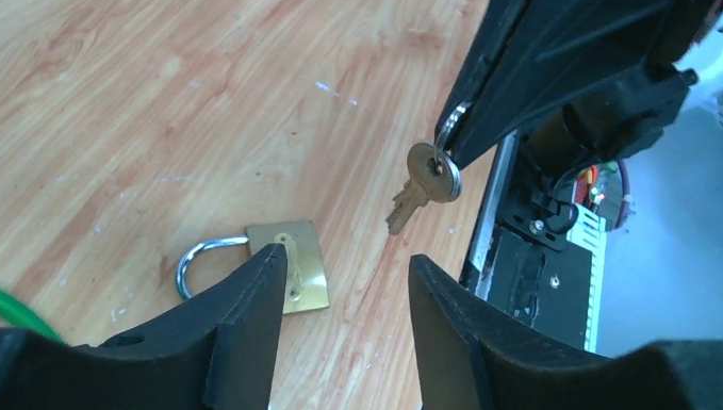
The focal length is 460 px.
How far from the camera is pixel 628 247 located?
1.539ft

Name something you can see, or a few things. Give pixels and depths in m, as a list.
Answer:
- dangling padlock key (425,183): 0.146 m
- brass padlock (308,263): 0.325 m

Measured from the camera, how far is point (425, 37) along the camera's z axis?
0.503m

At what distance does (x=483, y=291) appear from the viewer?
1.271ft

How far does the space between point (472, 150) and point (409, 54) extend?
367 mm

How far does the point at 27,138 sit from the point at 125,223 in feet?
0.301

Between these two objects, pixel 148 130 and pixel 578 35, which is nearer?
pixel 578 35

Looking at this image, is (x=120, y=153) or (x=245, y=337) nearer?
(x=245, y=337)

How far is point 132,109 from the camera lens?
347 mm

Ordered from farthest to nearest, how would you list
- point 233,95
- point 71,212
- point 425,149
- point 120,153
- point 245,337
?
point 233,95, point 120,153, point 71,212, point 425,149, point 245,337

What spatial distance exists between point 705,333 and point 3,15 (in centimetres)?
67.9

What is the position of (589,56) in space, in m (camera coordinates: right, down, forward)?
(0.076, -0.050, 0.155)

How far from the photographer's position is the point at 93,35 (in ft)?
1.192

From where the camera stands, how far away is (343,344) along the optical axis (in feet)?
1.069

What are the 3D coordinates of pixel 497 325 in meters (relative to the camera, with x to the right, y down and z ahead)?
(0.026, 0.023, 0.088)

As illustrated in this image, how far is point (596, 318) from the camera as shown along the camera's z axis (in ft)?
1.353

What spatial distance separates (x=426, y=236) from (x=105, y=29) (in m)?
0.317

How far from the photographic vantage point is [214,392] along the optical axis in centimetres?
7.1
